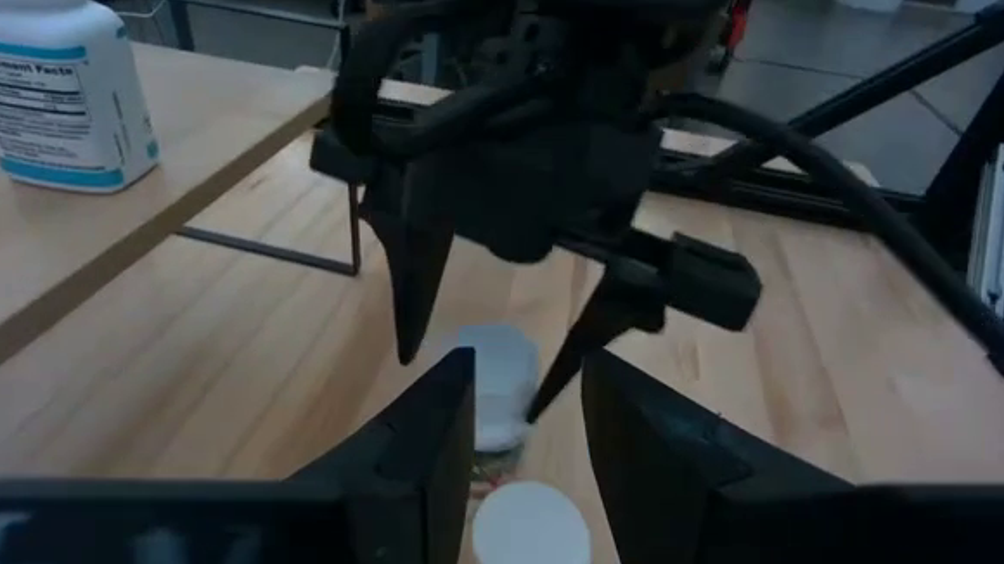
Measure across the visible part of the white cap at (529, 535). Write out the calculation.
Actual size: about 4.4 cm
Opposite edges: (473, 535), (589, 535)
Size in pixels = 589 - 473 = 116 px
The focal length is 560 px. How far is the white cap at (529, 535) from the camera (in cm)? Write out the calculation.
Distance from the camera = focal length * actual size / size in pixels = 560 * 4.4 / 116 = 21.2 cm
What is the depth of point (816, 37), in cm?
421.5
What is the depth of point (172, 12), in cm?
241.4
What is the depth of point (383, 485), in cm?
5.7
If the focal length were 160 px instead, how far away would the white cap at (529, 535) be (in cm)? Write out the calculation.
Distance from the camera = focal length * actual size / size in pixels = 160 * 4.4 / 116 = 6.1 cm
